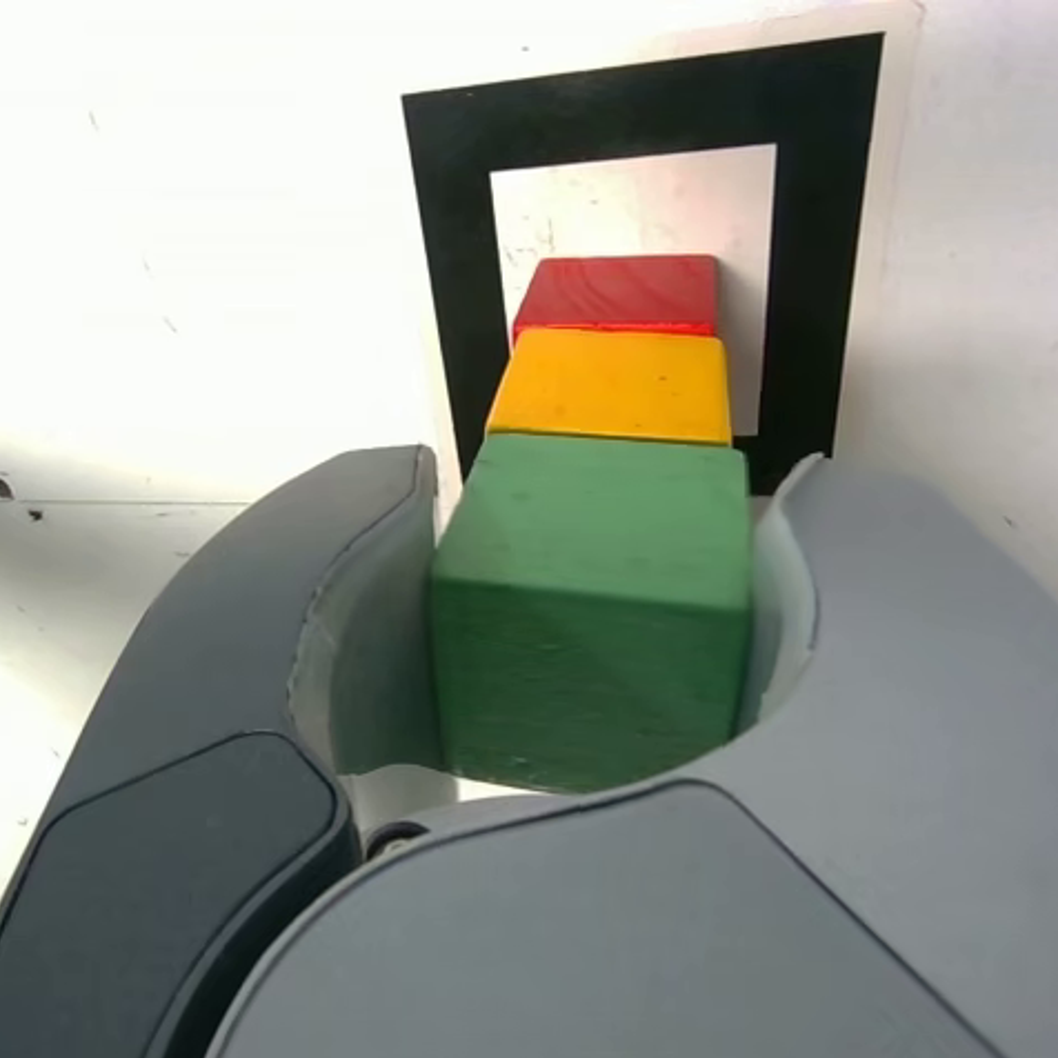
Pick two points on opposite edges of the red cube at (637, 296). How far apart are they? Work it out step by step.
Real span ≈ 3.9 cm
Opposite edges: (524, 301), (717, 294)
Span in pixels = √((717 − 524)² + (301 − 294)²) = 193 px
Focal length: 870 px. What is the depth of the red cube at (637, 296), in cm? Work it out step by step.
Distance = focal length × real span / span in pixels = 870 × 3.9 / 193 = 17.6 cm
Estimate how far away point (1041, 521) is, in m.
0.215
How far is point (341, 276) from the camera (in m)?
0.221
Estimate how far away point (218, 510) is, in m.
0.278
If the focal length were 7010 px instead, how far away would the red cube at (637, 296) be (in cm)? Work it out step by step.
Distance = focal length × real span / span in pixels = 7010 × 3.9 / 193 = 141.7 cm
